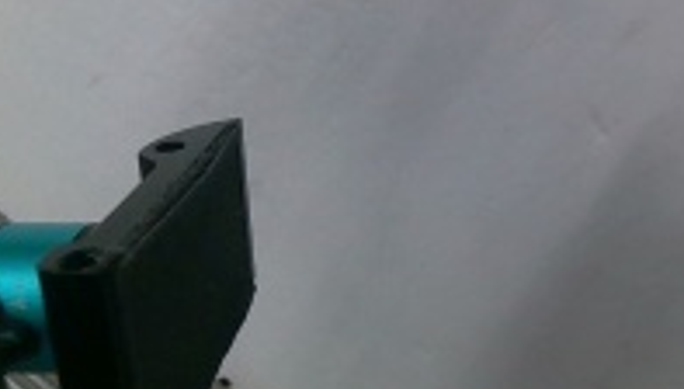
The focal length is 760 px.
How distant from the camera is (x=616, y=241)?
13.7cm

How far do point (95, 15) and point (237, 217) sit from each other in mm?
85

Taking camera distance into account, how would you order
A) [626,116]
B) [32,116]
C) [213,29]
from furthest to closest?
[32,116], [213,29], [626,116]

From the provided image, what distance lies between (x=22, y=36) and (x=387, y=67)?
0.084 m

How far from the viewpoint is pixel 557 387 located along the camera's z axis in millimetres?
150

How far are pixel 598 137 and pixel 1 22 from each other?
13.1 centimetres

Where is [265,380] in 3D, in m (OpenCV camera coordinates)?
(-0.016, 0.041, 0.173)

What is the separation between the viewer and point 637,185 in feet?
0.437

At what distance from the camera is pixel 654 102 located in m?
0.128

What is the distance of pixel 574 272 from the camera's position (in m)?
0.142

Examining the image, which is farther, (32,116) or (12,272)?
(32,116)

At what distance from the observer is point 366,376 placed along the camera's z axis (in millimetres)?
164

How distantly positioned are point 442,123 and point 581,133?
2.6 centimetres

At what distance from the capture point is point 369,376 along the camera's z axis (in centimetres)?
16.4

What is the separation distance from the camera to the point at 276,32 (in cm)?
15.1

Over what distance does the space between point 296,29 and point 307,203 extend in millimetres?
36

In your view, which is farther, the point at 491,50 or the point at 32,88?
the point at 32,88

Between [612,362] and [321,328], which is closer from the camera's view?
[612,362]

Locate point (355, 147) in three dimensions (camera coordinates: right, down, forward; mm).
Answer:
(3, -10, 151)

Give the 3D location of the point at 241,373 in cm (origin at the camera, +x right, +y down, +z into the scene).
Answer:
(-2.2, 3.9, 17.5)

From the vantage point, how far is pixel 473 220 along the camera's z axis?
146mm

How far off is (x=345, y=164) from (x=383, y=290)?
27mm

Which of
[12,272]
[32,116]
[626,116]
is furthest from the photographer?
[32,116]
